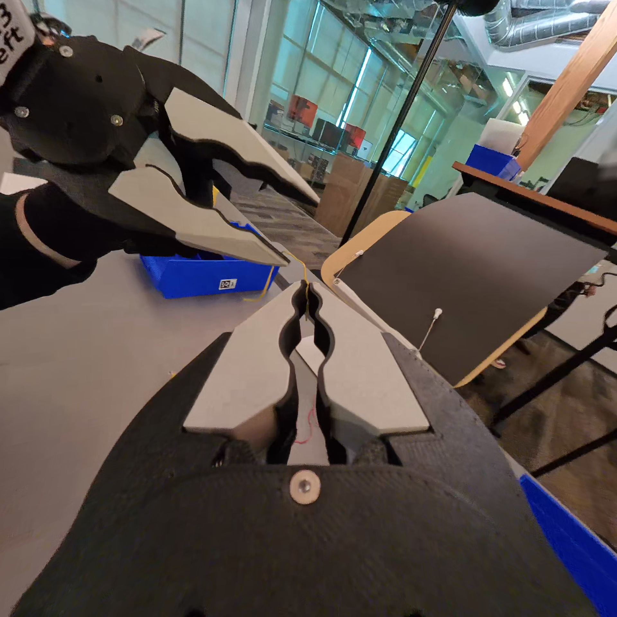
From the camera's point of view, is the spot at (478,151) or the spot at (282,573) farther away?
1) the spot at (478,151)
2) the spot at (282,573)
1) the spot at (478,151)
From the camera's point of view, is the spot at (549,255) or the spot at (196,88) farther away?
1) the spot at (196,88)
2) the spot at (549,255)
2) the spot at (549,255)
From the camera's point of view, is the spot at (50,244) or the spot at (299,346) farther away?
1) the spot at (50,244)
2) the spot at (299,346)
2) the spot at (299,346)
